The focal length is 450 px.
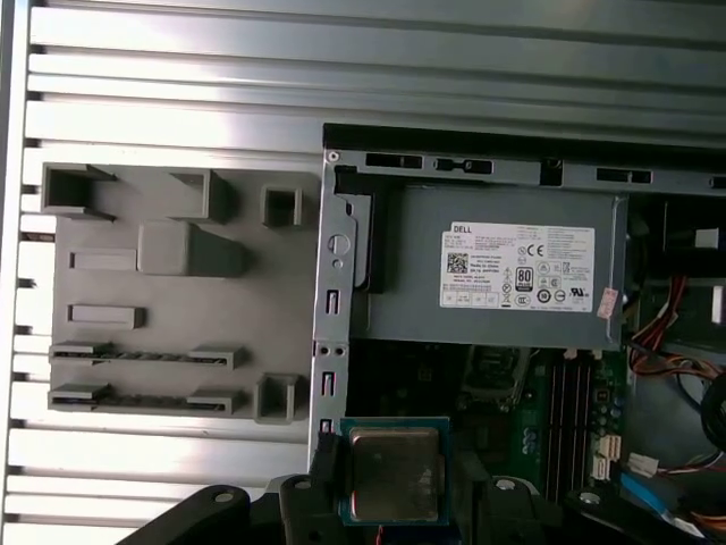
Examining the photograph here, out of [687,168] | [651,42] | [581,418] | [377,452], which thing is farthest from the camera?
[651,42]

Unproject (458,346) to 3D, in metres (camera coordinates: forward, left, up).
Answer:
(0.355, -0.076, -0.054)

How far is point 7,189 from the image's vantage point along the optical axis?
1.239ft

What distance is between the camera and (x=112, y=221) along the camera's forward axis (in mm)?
372

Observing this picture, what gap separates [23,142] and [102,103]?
75mm

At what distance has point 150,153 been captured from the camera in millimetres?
380

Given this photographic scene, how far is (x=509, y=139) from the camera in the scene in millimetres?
212

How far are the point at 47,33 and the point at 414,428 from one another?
449 millimetres

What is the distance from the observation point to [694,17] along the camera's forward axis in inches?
15.26

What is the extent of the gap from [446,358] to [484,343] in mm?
136

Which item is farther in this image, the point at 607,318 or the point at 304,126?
the point at 304,126

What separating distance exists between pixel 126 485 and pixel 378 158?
357 millimetres

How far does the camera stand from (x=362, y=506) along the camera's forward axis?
15.1 cm

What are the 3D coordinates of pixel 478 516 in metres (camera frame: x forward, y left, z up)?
(0.108, -0.028, -0.057)

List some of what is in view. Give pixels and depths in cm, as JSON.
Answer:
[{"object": "power supply", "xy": [500, 285], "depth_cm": 22.5}, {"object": "cpu", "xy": [395, 472], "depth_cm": 15.0}]

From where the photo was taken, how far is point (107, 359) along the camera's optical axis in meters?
0.348

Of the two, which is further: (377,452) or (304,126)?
(304,126)

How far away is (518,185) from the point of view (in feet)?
0.714
